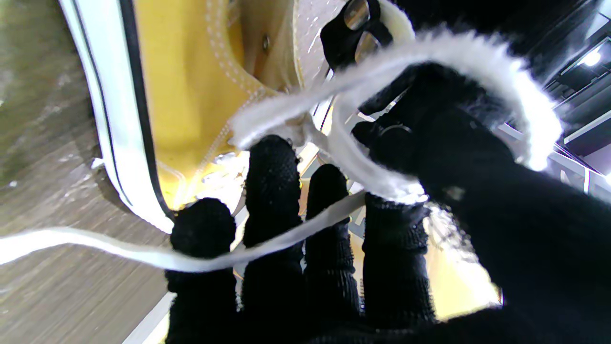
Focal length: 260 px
[INFO] estimated 3D distance, the spot at (112, 179) to the spot at (67, 159): 3 cm
[INFO] the spot at (65, 121) depth from viewpoint: 10 cm
[INFO] lens-to-spot at (67, 159) distance: 11 cm
[INFO] lens-to-spot at (154, 303) distance: 37 cm
[INFO] the spot at (272, 222) camera range: 10 cm
[INFO] depth of the spot at (216, 229): 9 cm
